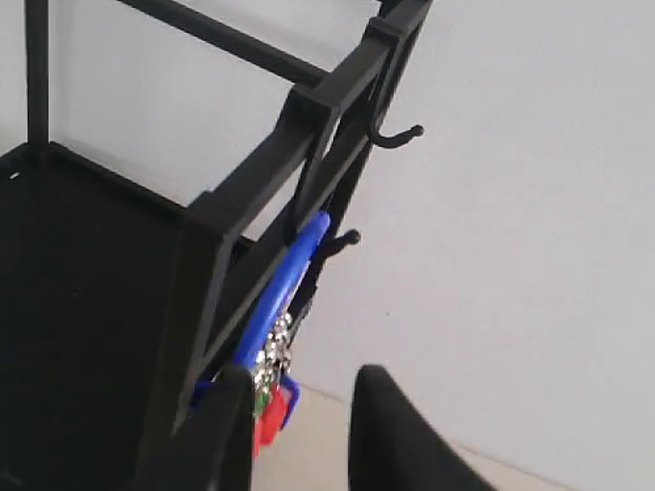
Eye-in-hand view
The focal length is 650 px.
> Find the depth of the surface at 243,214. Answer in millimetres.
156 millimetres
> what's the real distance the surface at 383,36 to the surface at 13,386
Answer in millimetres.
253 millimetres
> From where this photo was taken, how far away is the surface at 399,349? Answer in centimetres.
54.0 centimetres
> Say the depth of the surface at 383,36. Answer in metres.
0.260 metres
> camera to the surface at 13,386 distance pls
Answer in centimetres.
33.3 centimetres
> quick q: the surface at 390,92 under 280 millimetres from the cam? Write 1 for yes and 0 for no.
0
